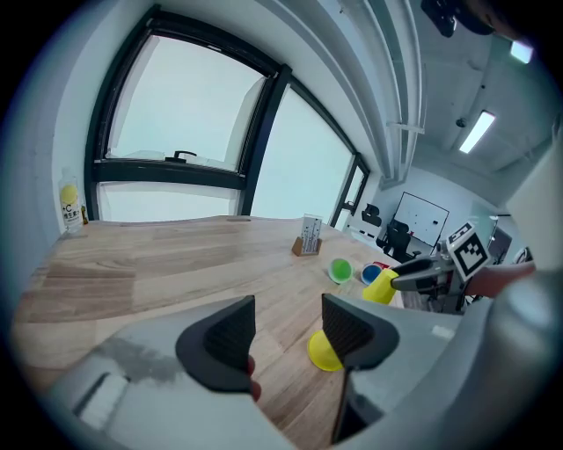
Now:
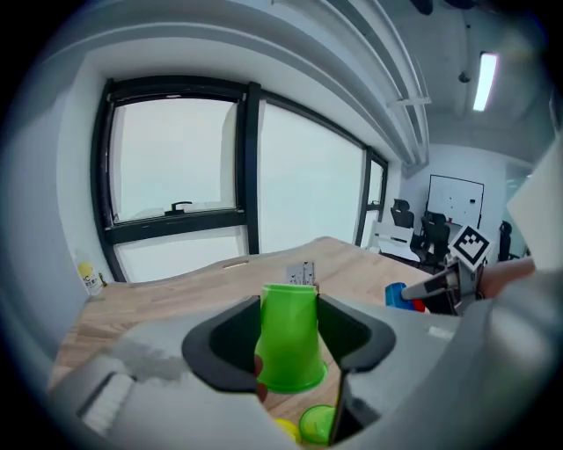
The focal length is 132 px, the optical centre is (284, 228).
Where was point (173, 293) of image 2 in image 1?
[179, 234]
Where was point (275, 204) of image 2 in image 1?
[271, 179]
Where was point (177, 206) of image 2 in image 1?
[180, 155]
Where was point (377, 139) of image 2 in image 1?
[368, 149]
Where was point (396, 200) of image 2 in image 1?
[369, 205]
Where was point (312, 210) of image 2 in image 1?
[299, 194]
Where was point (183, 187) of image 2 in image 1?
[191, 138]
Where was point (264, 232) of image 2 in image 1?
[255, 203]
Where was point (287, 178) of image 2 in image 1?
[286, 159]
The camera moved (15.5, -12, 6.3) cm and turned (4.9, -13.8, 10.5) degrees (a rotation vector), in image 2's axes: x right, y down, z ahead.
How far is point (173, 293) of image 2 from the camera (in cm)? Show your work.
Same point in image 1: (179, 234)
Lens distortion: too large to triangulate
Depth by eye ≈ 34.7 cm
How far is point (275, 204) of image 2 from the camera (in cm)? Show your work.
Same point in image 1: (271, 179)
Lens distortion: small
With the camera's turn undone = (271, 179) rotated by (-4.9, 13.8, -10.5) degrees = (295, 192)
Shift in x = 295 - 275 = 20 px
Pixels from centre = 295 - 284 = 11 px
Depth = (focal length * move right - pixels from centre * move ahead) / shift = (132 * 15.5 - 11 * 6.3) / 20 = (2046 - 69.3) / 20 = 1976.7 / 20 = 98.8 cm
